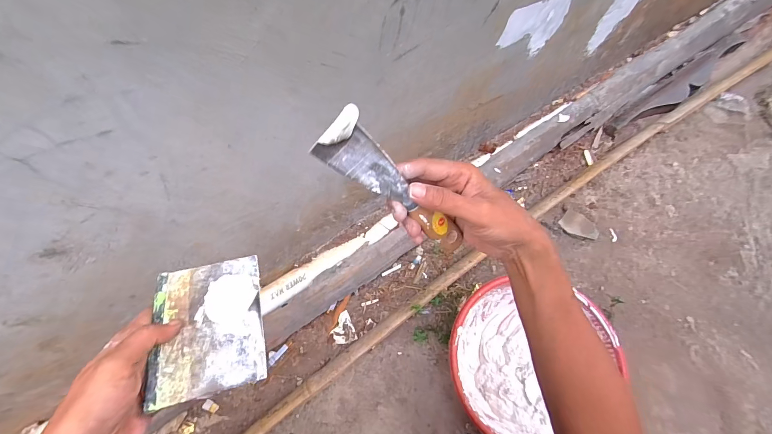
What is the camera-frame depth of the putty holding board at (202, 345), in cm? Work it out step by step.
Edge pixels: (254, 255), (144, 412)
True span across the line of sight: about 16.7 cm
Span in pixels = sqrt((254 - 144)^2 + (412 - 255)^2) = 192 px
Focal length: about 340 px
Depth = focal length * true span / span in pixels = 340 * 16.7 / 192 = 29.6 cm
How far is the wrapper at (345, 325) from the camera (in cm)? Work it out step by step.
Edge pixels: (341, 312), (352, 342)
True span across the line of sight: about 5.8 cm
Span in pixels = sqrt((352 - 341)^2 + (342 - 312)^2) = 32 px
Depth = focal length * true span / span in pixels = 340 * 5.8 / 32 = 61.6 cm
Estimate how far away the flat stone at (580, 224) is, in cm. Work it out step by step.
Edge pixels: (563, 214), (596, 239)
True span across the line of sight: about 8.4 cm
Span in pixels = sqrt((596 - 563)^2 + (239 - 214)^2) = 41 px
Depth = focal length * true span / span in pixels = 340 * 8.4 / 41 = 69.7 cm
